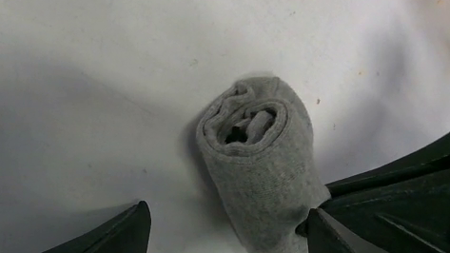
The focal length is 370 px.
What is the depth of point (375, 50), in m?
0.237
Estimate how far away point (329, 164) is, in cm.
23.7
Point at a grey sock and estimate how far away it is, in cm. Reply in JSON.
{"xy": [255, 132], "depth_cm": 15.1}
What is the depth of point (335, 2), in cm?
19.7
